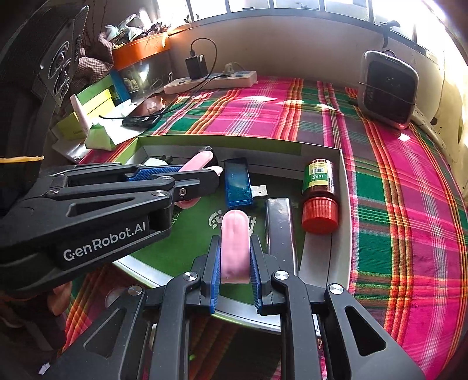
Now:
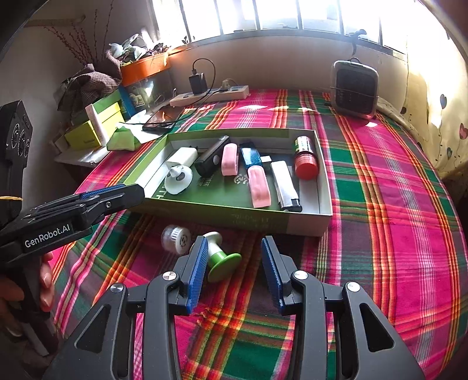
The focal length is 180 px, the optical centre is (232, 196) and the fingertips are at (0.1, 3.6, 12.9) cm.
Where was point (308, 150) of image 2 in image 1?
[325, 186]
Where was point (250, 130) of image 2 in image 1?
[245, 139]
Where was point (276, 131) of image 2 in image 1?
[282, 144]
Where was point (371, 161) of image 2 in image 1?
[406, 198]
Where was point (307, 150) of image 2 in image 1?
[325, 186]
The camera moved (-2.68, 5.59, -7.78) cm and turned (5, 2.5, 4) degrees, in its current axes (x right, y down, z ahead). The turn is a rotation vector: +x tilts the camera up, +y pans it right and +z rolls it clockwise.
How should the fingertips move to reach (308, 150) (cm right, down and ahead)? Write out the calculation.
Same point in image 1: (325, 186)
Lens distortion: too large to triangulate
Estimated depth ≈ 19.8 cm
Right of the camera ≈ 9.1 cm
Down from the camera ≈ -5.5 cm
Offset = (right, down, depth) - fingertips = (9.1, -5.5, 19.8) - (0.1, 3.6, 12.9) = (9.0, -9.1, 6.9) cm
Between the fingers? no
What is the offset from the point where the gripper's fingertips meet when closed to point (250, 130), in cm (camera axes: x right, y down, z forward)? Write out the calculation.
Same point in image 1: (245, 139)
Lens distortion: too large to triangulate
Estimated depth ≈ 24.9 cm
Right of the camera ≈ 2.7 cm
Down from the camera ≈ -9.6 cm
Offset = (right, down, depth) - fingertips = (2.7, -9.6, 24.9) - (0.1, 3.6, 12.9) = (2.6, -13.2, 12.0) cm
Between the fingers? no
